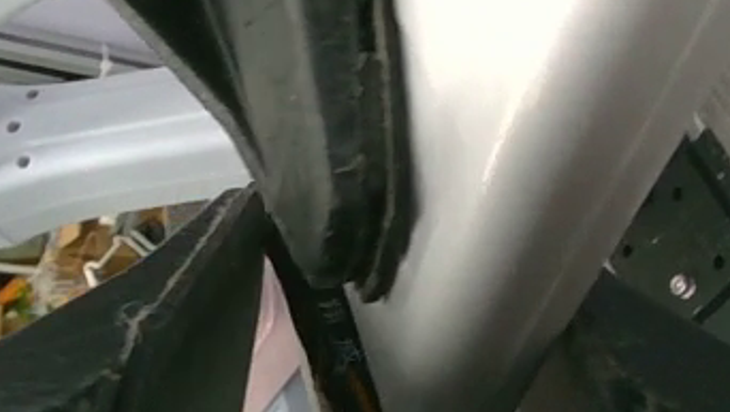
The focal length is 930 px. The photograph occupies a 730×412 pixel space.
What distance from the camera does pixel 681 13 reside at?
6.4 centimetres

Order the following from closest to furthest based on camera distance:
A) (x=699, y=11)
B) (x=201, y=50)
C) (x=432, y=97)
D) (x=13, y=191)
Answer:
1. (x=699, y=11)
2. (x=432, y=97)
3. (x=201, y=50)
4. (x=13, y=191)

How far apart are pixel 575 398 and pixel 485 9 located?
0.033 m

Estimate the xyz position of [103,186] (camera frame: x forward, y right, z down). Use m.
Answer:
(0.398, -0.111, -0.009)

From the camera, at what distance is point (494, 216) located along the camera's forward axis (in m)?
0.080

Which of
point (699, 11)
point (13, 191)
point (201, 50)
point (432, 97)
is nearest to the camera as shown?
point (699, 11)

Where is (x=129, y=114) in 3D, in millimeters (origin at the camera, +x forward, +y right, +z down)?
(396, -100, -40)

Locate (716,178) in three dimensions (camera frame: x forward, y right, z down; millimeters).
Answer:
(407, 157, -13)

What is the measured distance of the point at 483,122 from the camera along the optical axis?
0.259ft

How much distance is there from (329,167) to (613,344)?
32 mm

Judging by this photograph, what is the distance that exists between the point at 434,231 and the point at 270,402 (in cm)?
75.9

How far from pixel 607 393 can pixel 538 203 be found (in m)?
0.016

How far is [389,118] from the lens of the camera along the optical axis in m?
0.092

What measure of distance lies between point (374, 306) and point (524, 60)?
1.56 inches

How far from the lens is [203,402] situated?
96 mm

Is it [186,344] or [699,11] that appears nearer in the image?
[699,11]

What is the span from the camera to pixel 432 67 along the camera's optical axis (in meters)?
0.087

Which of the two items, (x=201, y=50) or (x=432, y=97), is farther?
(x=201, y=50)

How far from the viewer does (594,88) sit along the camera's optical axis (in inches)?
2.69

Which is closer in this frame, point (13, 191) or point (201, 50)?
point (201, 50)

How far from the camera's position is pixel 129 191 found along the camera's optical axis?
1.320 ft

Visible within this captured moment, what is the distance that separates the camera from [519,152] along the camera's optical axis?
75mm
